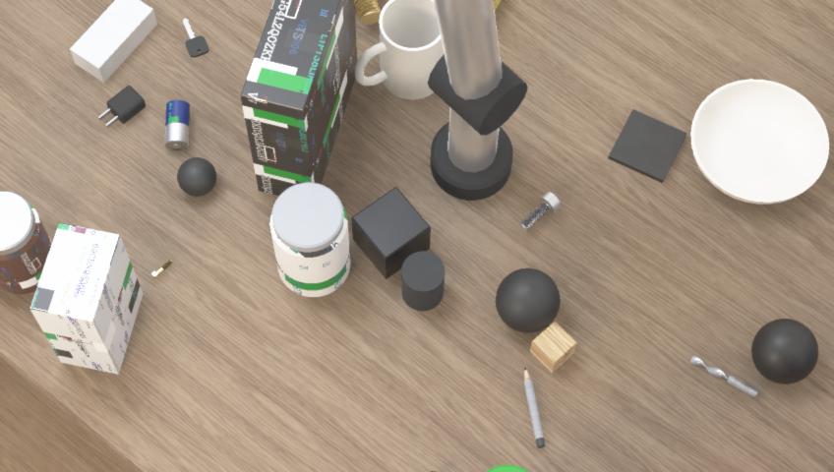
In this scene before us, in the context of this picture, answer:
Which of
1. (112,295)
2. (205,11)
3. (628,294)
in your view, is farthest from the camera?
(205,11)

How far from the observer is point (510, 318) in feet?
5.379

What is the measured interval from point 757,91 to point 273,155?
538 millimetres

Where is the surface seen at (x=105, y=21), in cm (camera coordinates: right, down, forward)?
(-34.5, -23.8, 179.2)

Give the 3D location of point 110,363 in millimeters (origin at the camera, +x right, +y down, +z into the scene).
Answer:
(-309, 129, 1630)

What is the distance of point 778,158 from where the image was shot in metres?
1.762

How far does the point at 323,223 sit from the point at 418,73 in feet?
0.795

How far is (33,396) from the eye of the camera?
2.352m

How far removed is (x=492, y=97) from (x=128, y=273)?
40.5cm

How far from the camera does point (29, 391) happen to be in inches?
92.70

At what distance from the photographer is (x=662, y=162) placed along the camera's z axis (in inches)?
69.13

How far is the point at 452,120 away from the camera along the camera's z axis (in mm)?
1642

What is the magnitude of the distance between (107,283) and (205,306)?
0.541 ft

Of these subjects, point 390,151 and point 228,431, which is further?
point 390,151

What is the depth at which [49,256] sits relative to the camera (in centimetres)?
154.7

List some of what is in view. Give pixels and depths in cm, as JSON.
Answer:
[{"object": "box", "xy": [88, 298], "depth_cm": 152.9}, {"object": "block", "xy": [390, 232], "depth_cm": 166.3}]

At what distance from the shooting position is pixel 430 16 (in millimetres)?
1750

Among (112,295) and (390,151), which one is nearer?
(112,295)
